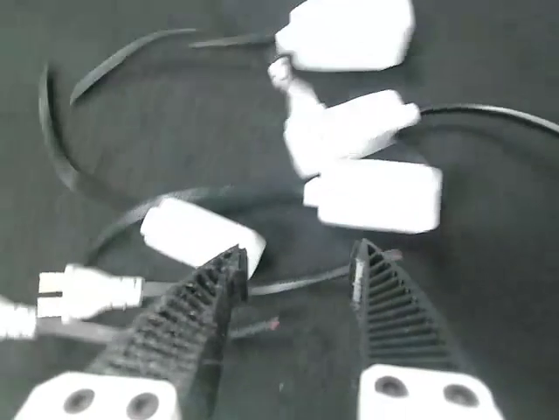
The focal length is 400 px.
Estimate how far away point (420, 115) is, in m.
0.197
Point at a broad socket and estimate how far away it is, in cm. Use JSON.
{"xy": [376, 195], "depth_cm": 17.3}
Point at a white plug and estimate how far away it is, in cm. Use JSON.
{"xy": [87, 289], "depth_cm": 20.1}
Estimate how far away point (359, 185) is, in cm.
17.5
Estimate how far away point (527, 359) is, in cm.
17.6
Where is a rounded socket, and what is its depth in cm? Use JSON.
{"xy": [201, 232], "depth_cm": 17.5}
